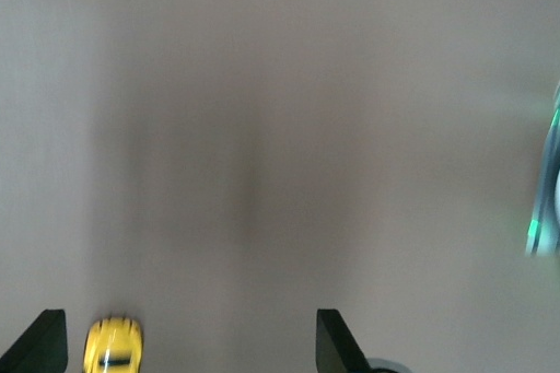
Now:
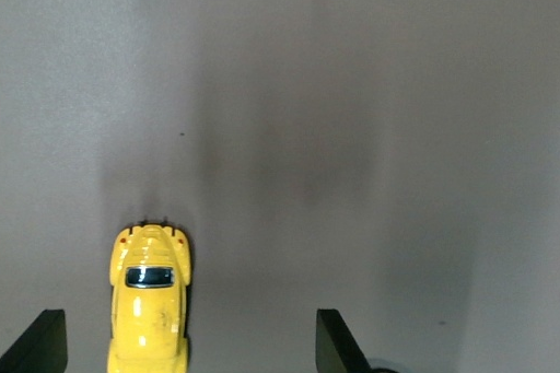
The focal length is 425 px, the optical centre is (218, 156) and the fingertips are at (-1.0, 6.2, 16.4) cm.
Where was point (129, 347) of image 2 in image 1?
out of view
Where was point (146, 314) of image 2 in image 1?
out of view
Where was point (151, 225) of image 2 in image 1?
[115, 318]
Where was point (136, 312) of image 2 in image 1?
out of view
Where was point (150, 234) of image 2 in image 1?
[114, 326]
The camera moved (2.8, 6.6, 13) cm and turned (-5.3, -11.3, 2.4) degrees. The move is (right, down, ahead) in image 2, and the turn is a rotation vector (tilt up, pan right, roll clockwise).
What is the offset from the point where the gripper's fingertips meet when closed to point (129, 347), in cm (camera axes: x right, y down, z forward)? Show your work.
Same point in image 1: out of view, so can't triangulate
Estimated depth ≈ 22.9 cm
Right of the camera = (x − centre x) × depth / focal length = (129 − 218) × 22.9 / 425 = -4.8 cm
Down from the camera = (y − centre y) × depth / focal length = (347 − 156) × 22.9 / 425 = 10.3 cm
From the fingertips = (right, down, depth) − fingertips = (-4.8, 10.3, 22.9) − (-1.0, 6.2, 16.4) = (-3.8, 4.1, 6.5) cm
Between the fingers? no
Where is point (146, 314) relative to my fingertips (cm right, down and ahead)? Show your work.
Same point in image 1: out of view, so can't triangulate
Estimated depth ≈ 22.7 cm
Right of the camera = (x − centre x) × depth / focal length = (146 − 218) × 22.7 / 425 = -3.8 cm
Down from the camera = (y − centre y) × depth / focal length = (314 − 156) × 22.7 / 425 = 8.4 cm
From the fingertips = (right, down, depth) − fingertips = (-3.8, 8.4, 22.7) − (-1.0, 6.2, 16.4) = (-2.8, 2.2, 6.3) cm
Between the fingers? no
